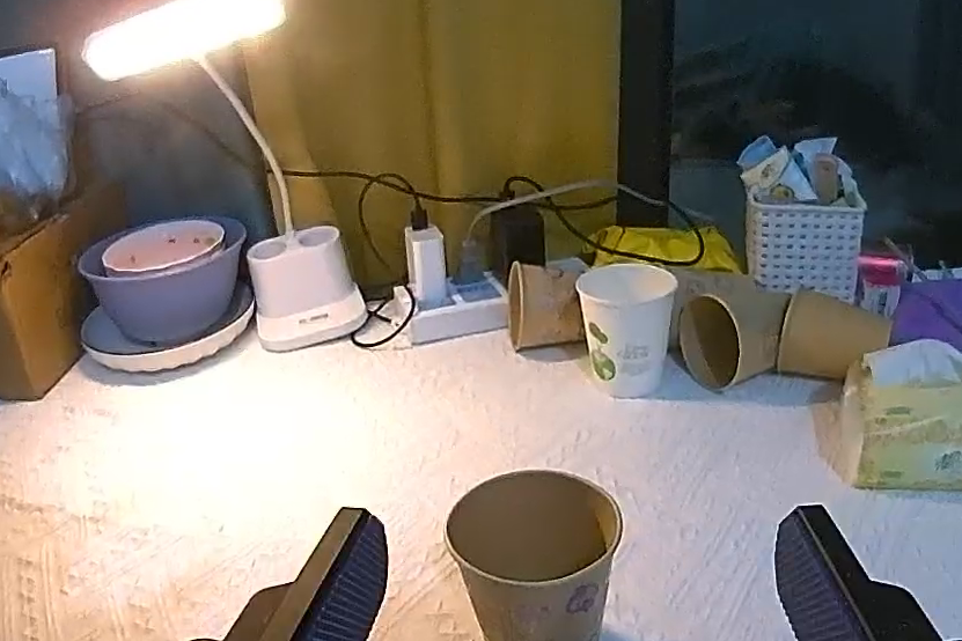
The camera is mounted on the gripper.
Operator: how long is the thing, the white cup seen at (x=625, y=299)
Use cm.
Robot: Approximately 9.9 cm.
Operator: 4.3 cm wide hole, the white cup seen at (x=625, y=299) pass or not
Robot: No.
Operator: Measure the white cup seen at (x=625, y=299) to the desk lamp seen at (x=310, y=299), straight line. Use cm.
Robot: Approximately 29.8 cm.
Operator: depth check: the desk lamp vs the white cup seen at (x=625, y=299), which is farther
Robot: The desk lamp.
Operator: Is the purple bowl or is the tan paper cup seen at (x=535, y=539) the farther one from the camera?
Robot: The purple bowl.
